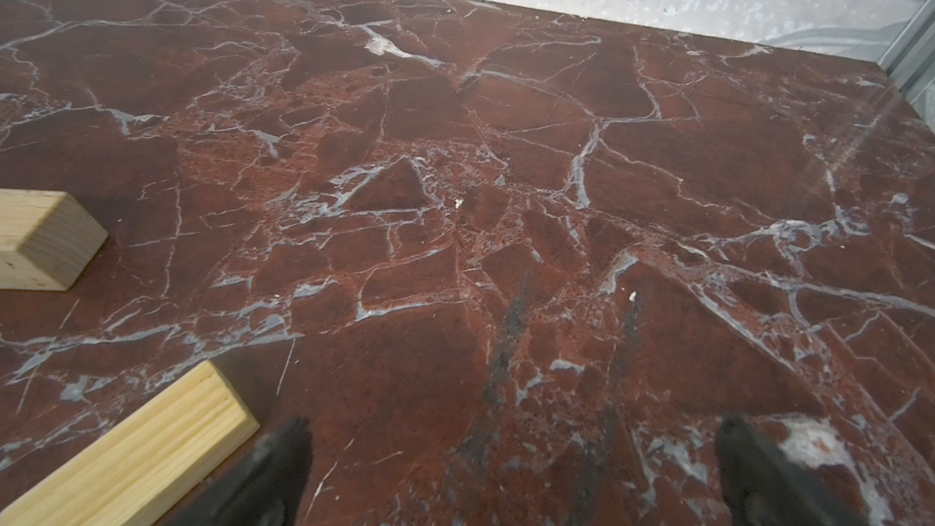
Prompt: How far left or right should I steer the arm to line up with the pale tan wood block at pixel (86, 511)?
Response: Left: 12.6 cm

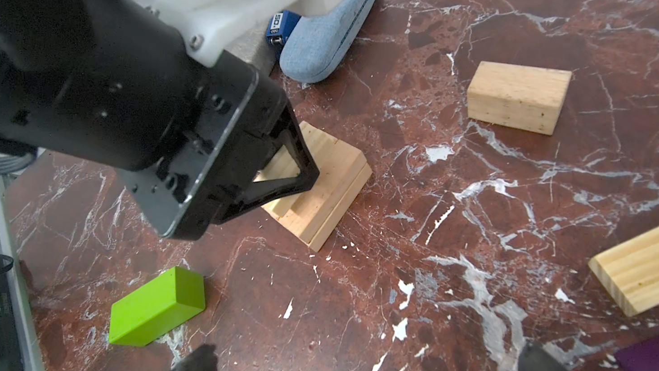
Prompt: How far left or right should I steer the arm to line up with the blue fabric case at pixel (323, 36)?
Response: Left: 3.7 cm

